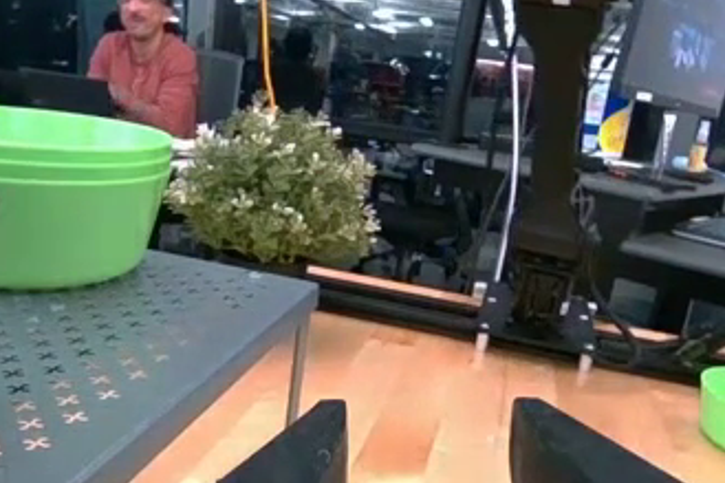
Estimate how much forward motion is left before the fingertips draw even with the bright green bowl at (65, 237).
18.0 cm.
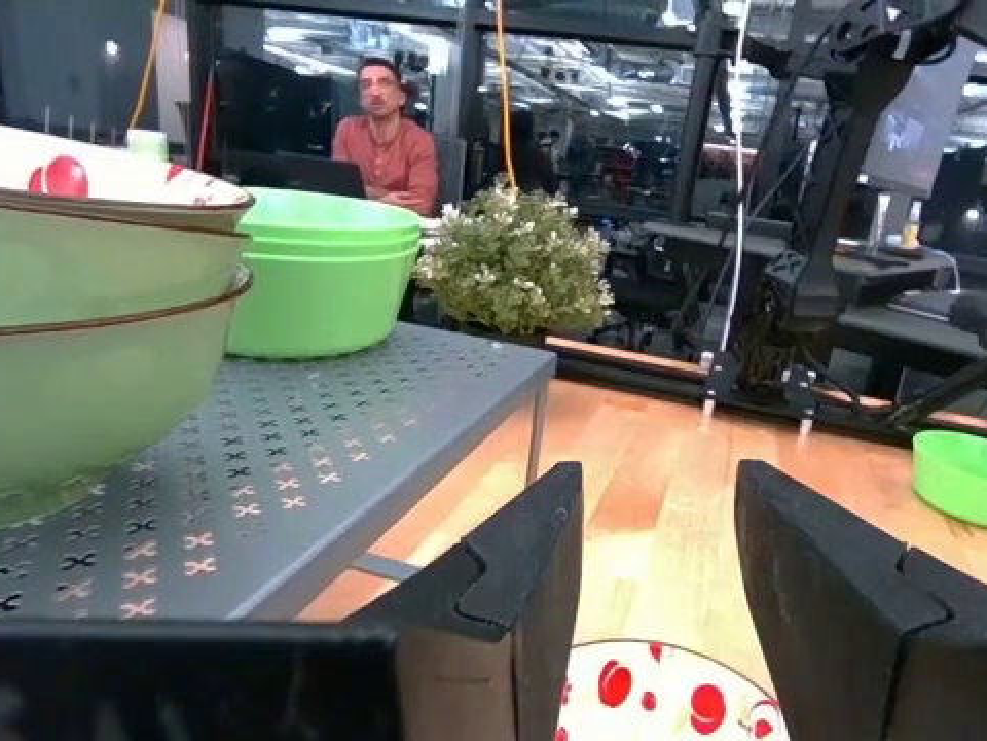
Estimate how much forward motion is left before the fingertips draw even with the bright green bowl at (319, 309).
18.0 cm.
